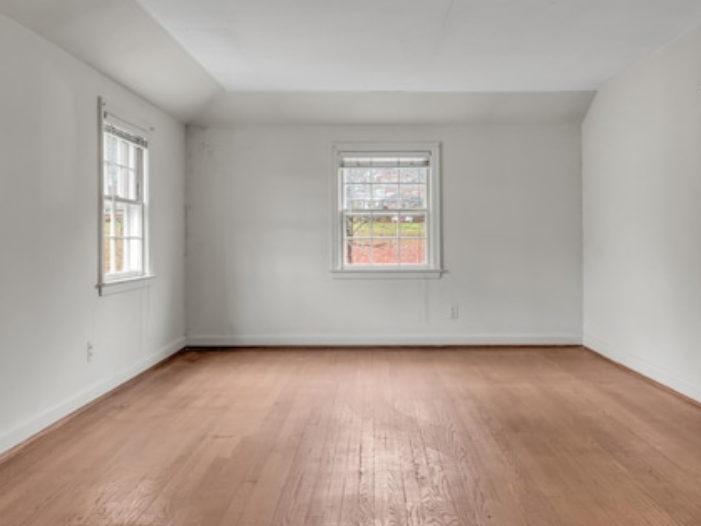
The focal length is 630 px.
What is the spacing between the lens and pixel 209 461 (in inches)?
122

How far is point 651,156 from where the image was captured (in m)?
4.67

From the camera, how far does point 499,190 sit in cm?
635

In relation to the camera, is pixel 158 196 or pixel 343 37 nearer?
pixel 343 37

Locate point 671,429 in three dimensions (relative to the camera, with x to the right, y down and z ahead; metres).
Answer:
(1.81, 0.93, 3.50)

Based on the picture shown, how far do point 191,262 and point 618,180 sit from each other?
4.11m

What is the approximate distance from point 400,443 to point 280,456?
0.64 meters

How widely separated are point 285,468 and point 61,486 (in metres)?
0.97

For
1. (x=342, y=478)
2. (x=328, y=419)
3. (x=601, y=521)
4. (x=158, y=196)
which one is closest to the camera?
(x=601, y=521)

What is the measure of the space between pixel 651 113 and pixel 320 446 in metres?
3.48

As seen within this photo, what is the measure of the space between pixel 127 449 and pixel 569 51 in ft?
13.0

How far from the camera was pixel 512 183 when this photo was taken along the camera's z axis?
20.8ft

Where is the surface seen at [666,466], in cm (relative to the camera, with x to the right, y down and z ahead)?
(149, 95, 293)

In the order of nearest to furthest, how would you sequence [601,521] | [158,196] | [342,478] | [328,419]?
1. [601,521]
2. [342,478]
3. [328,419]
4. [158,196]

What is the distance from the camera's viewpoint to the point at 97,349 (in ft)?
14.5

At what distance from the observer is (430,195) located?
641cm

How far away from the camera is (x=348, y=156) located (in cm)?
642

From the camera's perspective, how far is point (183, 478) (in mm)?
2888

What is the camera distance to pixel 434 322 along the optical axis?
21.0 ft

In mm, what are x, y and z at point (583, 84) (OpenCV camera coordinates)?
(2097, -1607, 5592)

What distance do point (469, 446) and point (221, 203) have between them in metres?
3.99

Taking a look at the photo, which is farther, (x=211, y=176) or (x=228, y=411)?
(x=211, y=176)

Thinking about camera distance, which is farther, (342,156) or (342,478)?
(342,156)
